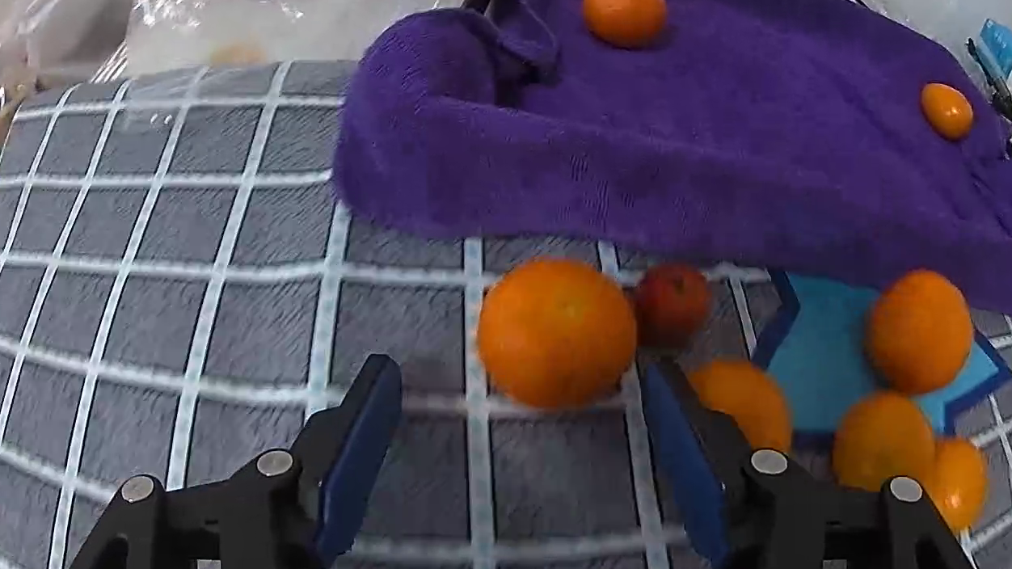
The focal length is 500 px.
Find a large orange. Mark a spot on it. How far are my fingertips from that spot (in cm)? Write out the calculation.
Where the fingertips would meet: at (522, 368), depth ≈ 13.1 cm
Large orange: at (555, 324), depth ≈ 11.2 cm
Ahead = object depth − fingertip depth = 11.2 − 13.1 = -1.9 cm
Right of the fingertips ≈ 0.8 cm
Down from the fingertips ≈ -1.5 cm
Total distance = √(ahead² + right² + down²) = √((-1.9)² + 0.8² + (-1.5)²) = 2.5 cm
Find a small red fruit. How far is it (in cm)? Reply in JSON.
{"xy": [672, 298], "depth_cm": 13.0}
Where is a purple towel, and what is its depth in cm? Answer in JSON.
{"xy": [771, 134], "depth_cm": 19.7}
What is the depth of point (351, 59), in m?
0.20
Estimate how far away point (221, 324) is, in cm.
12.9
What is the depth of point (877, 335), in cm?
13.0
